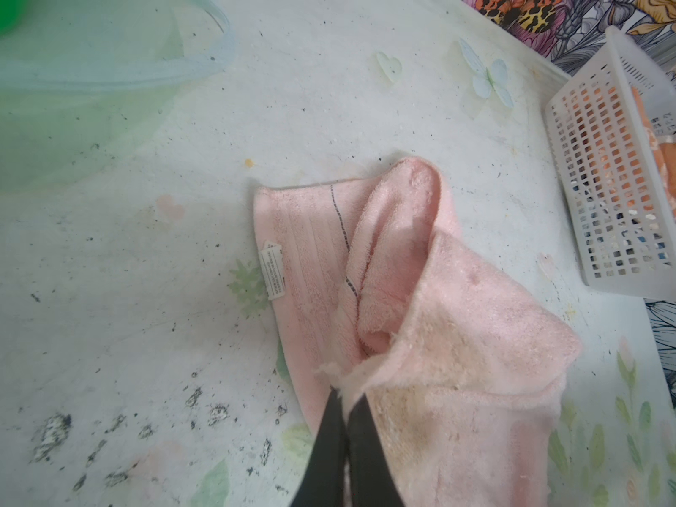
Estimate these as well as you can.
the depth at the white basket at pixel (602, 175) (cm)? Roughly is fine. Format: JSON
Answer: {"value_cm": 35}
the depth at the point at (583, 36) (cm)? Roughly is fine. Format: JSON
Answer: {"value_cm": 49}
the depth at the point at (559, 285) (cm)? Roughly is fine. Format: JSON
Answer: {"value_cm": 36}
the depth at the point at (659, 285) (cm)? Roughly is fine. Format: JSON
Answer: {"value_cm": 30}
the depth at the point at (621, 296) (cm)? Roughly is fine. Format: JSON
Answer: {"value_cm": 43}
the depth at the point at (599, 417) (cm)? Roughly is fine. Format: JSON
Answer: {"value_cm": 34}
